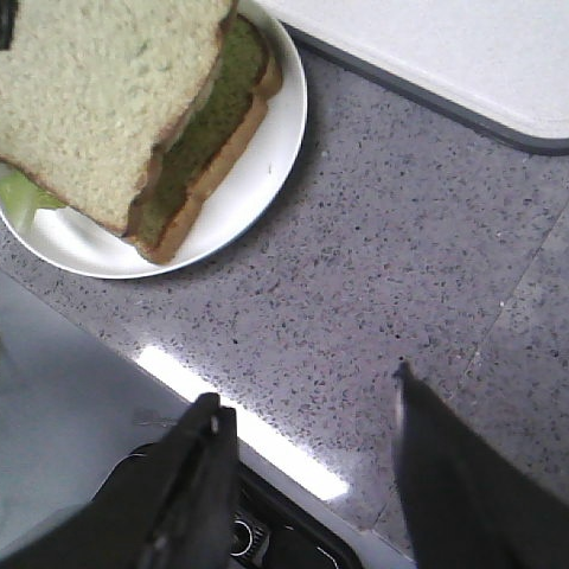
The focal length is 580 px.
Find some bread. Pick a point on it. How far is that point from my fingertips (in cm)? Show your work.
Where the fingertips would meet: at (315, 430), depth ≈ 11.7 cm
Bread: at (218, 133), depth ≈ 30.7 cm
Forward = object depth - fingertip depth = 30.7 - 11.7 = 19.0 cm
Right of the fingertips ≈ -4.6 cm
Down from the fingertips ≈ -10.4 cm
Distance = √(forward² + right² + down²) = √(19.0² + (-4.6)² + (-10.4)²) = 22.1 cm
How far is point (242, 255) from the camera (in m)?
0.307
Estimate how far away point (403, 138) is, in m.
0.312
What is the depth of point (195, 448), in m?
0.090
